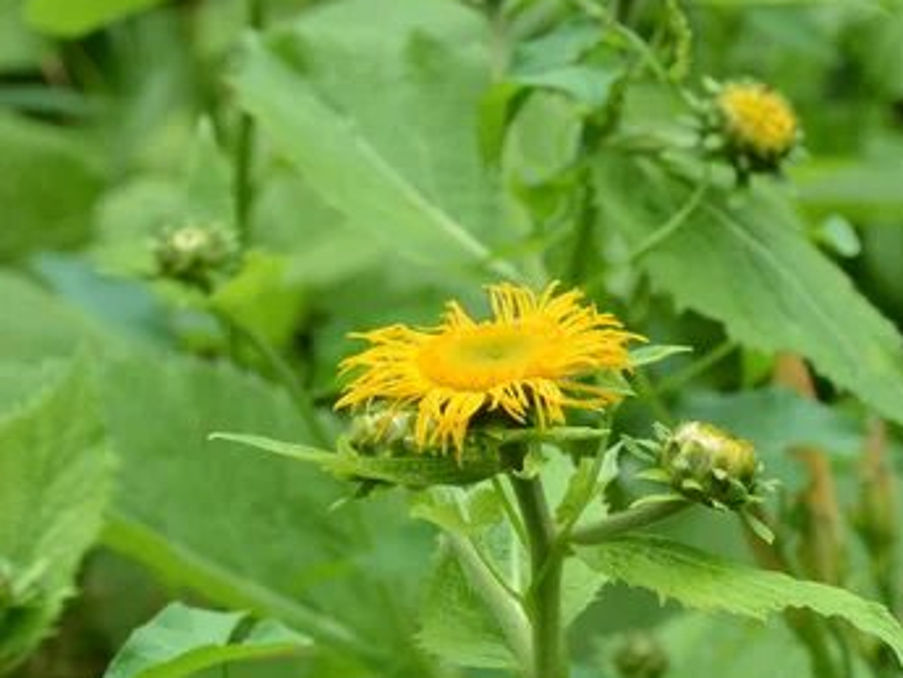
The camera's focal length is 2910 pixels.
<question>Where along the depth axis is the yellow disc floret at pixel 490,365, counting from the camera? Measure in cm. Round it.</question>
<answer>~64 cm</answer>
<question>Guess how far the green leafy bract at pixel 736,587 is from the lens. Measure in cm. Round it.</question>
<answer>~66 cm</answer>
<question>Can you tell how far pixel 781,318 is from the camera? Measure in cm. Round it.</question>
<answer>~90 cm</answer>
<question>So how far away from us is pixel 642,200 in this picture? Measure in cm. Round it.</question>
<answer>~93 cm</answer>
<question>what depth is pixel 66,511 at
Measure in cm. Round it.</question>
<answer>~86 cm</answer>
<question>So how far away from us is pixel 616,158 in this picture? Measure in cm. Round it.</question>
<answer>~93 cm</answer>
